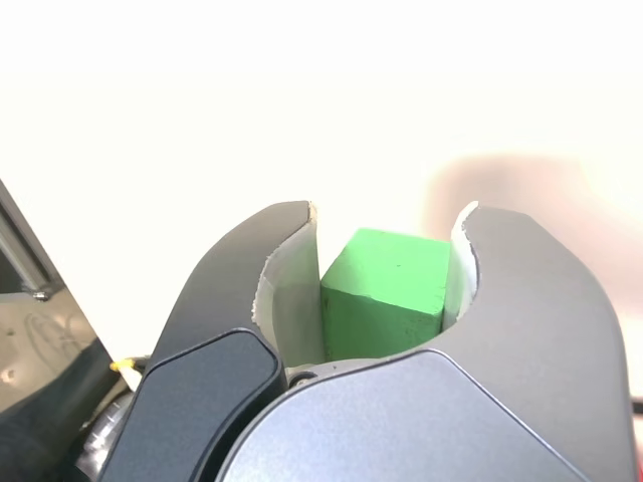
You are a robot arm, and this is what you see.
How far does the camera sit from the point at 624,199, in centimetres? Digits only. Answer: 20.3
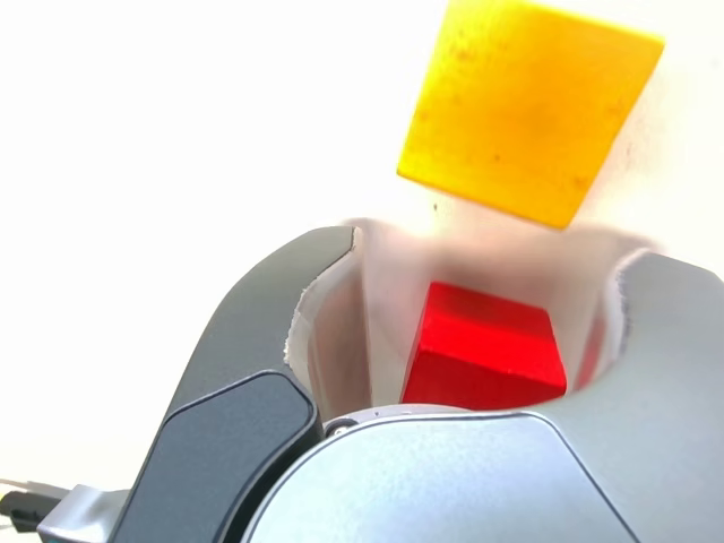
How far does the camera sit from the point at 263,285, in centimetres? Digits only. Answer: 9.1
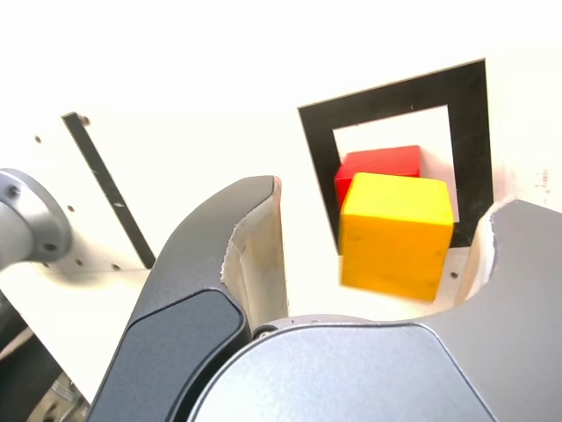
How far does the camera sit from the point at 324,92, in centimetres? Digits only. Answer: 19.5
